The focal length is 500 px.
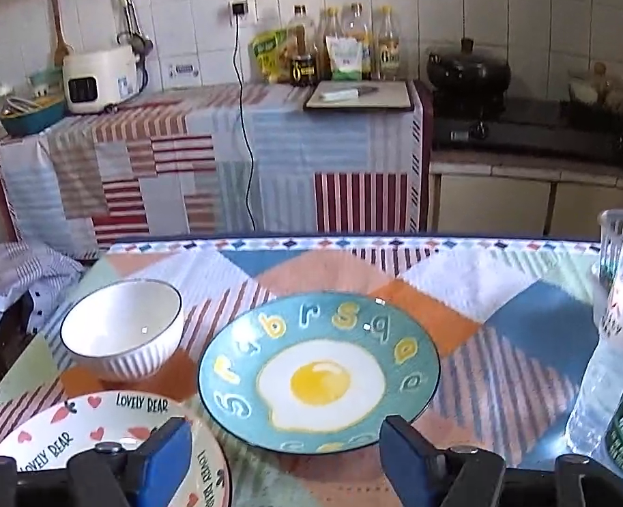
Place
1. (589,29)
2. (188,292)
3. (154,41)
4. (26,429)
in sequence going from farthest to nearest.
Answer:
(154,41), (589,29), (188,292), (26,429)

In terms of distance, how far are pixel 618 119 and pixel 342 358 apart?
1.36 metres

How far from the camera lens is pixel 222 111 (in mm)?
1327

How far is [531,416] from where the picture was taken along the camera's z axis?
38.0 centimetres

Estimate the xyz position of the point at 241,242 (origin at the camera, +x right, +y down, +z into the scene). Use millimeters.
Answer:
(-92, -15, 677)

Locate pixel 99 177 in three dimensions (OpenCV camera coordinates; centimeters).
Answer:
(-63.3, -24.2, 143.8)

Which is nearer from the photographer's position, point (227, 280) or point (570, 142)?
point (227, 280)

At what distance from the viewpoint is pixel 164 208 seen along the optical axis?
1.47 metres

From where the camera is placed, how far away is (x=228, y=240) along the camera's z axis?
684 mm

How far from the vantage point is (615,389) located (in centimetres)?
29.0

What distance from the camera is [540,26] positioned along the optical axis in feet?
4.79

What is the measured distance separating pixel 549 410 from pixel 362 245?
32.9 cm

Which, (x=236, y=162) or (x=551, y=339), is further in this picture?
(x=236, y=162)

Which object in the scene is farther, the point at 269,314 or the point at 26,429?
the point at 269,314

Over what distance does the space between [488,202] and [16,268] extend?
133.9 cm

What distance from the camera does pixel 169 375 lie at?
46.0 centimetres

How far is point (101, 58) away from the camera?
1.45m

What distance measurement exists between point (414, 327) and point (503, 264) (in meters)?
0.21

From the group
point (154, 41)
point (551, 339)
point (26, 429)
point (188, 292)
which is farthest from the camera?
point (154, 41)

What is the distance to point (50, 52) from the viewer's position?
166.2 cm

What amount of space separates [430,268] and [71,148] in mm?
1231

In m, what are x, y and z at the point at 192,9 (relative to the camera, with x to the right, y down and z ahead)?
(-0.389, -0.843, 1.570)

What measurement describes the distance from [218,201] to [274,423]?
110.9 centimetres
